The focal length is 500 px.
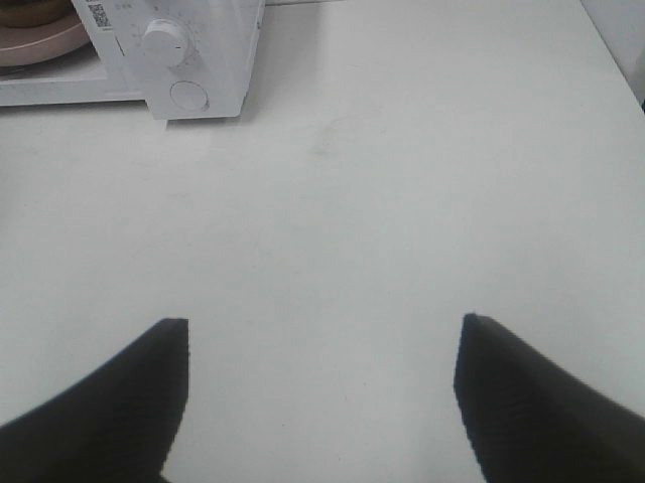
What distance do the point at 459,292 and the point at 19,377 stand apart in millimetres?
326

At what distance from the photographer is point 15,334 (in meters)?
0.388

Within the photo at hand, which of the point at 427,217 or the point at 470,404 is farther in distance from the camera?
the point at 427,217

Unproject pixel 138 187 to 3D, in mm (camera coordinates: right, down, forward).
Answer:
(-174, -32, 479)

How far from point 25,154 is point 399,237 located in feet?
1.284

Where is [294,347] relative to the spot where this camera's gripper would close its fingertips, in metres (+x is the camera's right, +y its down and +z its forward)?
(-0.020, 0.060, 0.243)

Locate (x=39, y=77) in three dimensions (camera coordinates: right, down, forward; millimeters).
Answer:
(-282, -143, 507)

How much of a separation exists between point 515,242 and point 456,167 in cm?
9.3

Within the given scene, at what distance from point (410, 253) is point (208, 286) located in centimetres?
16.5

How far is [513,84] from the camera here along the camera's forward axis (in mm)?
534

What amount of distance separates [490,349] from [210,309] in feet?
1.032

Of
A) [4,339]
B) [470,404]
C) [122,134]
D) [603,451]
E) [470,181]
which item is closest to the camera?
[603,451]

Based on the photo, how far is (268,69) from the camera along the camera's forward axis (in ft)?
1.913

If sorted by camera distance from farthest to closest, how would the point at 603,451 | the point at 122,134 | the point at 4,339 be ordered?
the point at 122,134
the point at 4,339
the point at 603,451

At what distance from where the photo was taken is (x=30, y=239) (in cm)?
44.8

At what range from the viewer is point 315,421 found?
329 mm

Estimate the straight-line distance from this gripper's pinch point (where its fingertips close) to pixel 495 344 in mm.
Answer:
40

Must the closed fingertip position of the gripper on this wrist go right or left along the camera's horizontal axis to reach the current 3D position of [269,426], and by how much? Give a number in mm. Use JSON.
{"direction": "left", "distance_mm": 34}

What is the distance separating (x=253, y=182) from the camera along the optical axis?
1.548 feet

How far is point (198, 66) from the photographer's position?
460 millimetres

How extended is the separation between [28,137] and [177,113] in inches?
6.75

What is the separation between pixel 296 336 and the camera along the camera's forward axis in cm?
36.9

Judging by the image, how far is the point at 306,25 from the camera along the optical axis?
2.086 ft

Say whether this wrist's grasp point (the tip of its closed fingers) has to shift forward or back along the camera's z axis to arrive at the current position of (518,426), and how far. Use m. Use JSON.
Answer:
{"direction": "back", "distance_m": 0.029}

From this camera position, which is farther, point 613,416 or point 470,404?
point 470,404

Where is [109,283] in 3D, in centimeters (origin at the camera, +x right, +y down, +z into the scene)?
(-17.3, 5.0, 41.2)

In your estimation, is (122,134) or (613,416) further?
(122,134)
